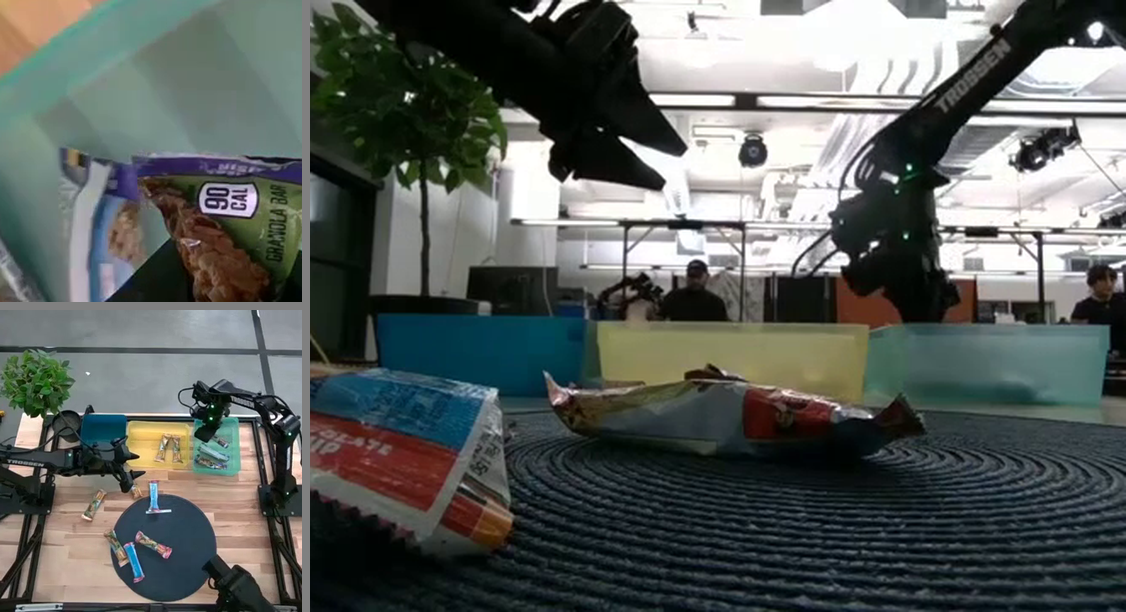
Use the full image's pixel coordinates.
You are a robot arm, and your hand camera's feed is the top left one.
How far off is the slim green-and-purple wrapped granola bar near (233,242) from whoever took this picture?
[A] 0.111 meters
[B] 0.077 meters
B
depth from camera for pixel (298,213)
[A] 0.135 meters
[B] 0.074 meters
B
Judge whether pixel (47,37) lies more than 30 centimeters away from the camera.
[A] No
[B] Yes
A
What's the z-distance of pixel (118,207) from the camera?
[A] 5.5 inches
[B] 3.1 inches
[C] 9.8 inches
A
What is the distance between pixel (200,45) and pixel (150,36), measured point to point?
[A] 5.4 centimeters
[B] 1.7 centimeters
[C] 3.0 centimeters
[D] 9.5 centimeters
B
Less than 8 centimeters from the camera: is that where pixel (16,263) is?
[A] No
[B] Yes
A
